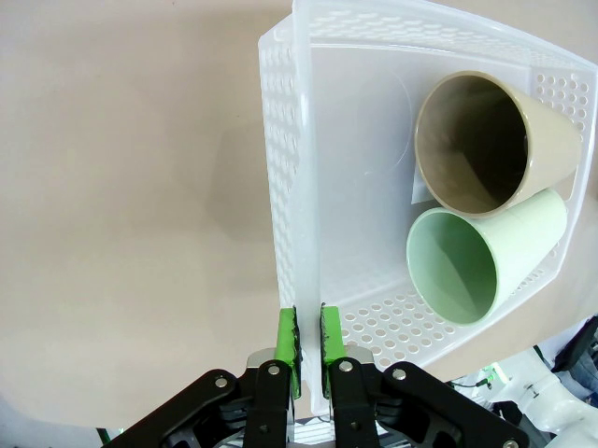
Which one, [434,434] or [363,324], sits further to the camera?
[363,324]

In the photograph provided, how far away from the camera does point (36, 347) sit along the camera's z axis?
0.261 meters

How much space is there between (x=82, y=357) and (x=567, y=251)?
61.4 cm

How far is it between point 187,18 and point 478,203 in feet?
0.732

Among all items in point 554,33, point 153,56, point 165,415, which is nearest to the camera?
point 165,415

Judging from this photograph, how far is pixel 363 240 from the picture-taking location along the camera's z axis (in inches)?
9.46

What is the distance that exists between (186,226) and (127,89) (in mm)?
108

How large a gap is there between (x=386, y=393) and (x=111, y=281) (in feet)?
0.782

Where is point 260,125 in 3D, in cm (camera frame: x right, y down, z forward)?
(-2.6, -7.0, 22.1)

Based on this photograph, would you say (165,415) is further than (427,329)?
No

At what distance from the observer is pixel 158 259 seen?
0.250m

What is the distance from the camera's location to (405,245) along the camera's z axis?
0.255 metres

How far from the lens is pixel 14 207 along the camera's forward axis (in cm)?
20.1

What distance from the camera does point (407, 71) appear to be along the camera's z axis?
0.198 meters

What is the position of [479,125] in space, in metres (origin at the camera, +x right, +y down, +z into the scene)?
(0.134, -0.076, 0.219)

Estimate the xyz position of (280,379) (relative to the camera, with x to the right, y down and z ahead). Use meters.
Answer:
(-0.006, 0.046, 0.096)

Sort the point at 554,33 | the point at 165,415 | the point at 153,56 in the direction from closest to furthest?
the point at 165,415 < the point at 153,56 < the point at 554,33

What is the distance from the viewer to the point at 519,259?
182mm

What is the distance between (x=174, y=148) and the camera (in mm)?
215

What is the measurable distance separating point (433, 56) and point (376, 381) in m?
0.207

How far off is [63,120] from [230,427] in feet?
0.715

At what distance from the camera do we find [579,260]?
39.4cm
